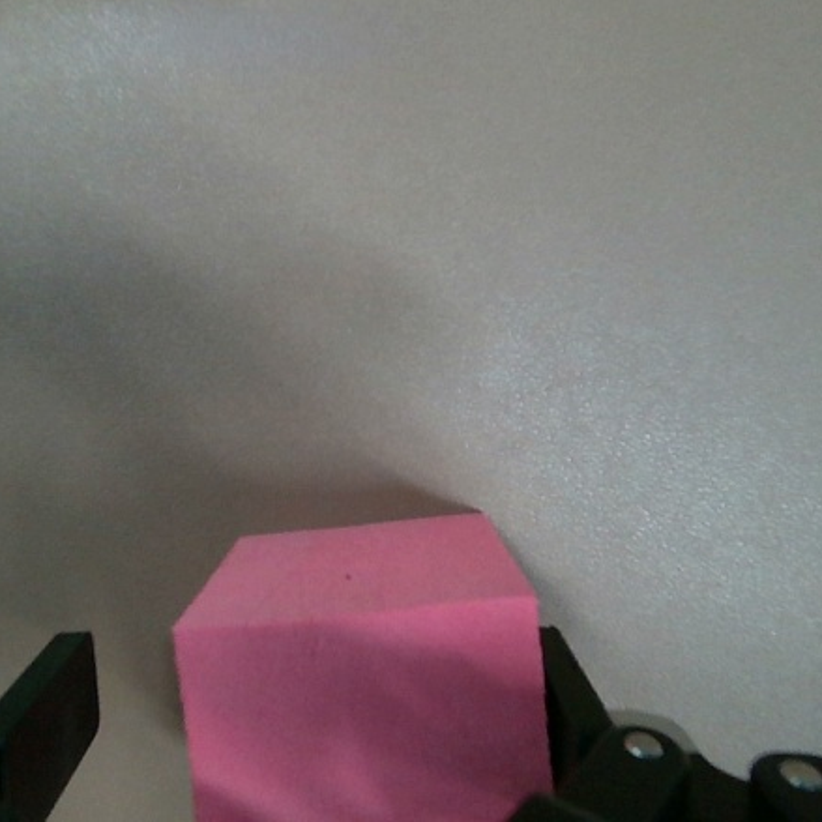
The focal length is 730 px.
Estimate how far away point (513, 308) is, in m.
0.170
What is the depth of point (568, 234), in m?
0.169
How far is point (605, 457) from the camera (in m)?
0.171
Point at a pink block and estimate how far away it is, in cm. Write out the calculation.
Location: (360, 663)
Endpoints: (182, 692), (540, 663)
Size in the image = √((540 - 182)² + (692 - 663)²) = 359 px
Actual size ≈ 5.7 cm
Depth = focal length × actual size / size in the image = 730 × 5.7 / 359 = 11.6 cm
